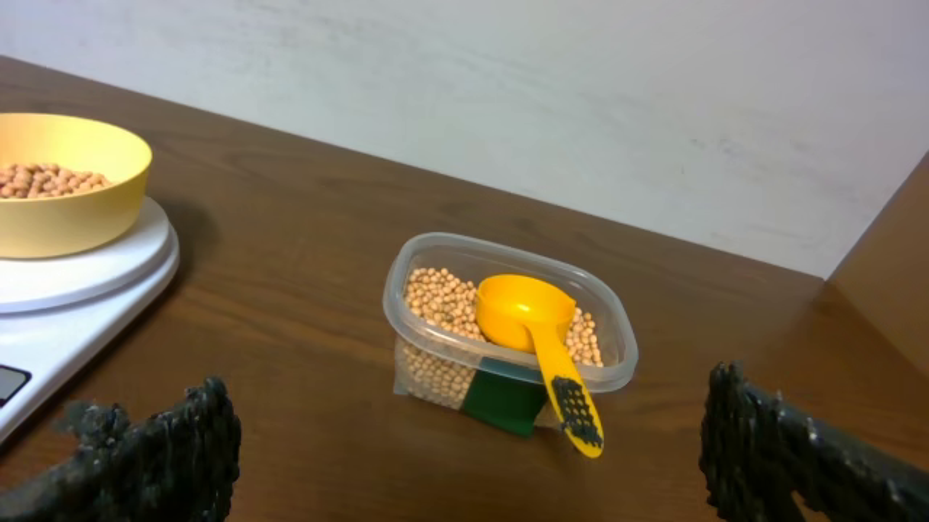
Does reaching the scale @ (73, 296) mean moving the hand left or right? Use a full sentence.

With respect to the fingers, the scale @ (73, 296) is located on the left.

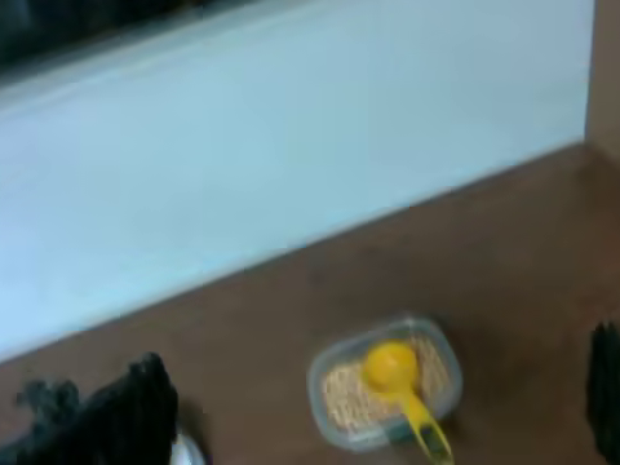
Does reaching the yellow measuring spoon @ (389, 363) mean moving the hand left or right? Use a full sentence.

With respect to the fingers, the yellow measuring spoon @ (389, 363) is located on the right.

